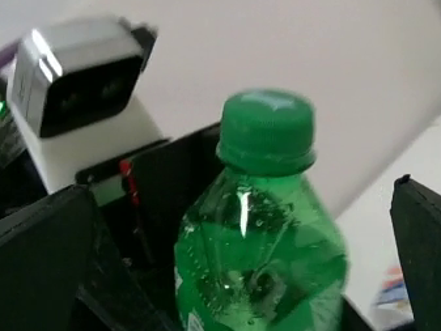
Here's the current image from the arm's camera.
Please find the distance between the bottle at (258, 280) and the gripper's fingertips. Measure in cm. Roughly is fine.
Estimated at 4 cm.

